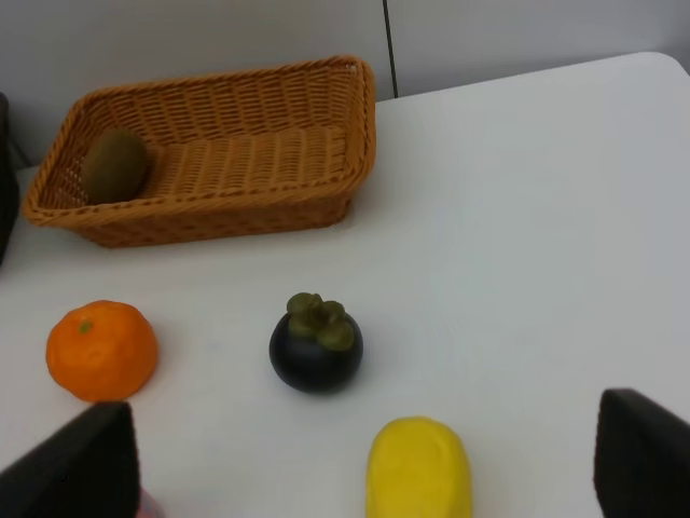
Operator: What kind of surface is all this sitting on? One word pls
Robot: Table
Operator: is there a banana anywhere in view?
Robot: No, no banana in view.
Operator: Find the depth of the point at <76, 494>. I need it in cm.
Robot: 9.7 centimeters
Operator: How far away from the viewer does the point at <659, 38> sit? I need it in cm.
Robot: 70.5 centimeters
Operator: How far into the scene is the lemon at <419, 469>, counting from the camera? I need it in cm.
Robot: 33.5 centimeters
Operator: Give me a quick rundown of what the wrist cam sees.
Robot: A brown wicker basket sits at the back left with a brownish-green, kiwi-like fruit in it. In front of it are an orange fruit, a dark round fruit with a green cap, and a yellow fruit, plus a bit of something reddish at the bottom left. Dark, blurry gripper fingers show at the lower left and right edges.
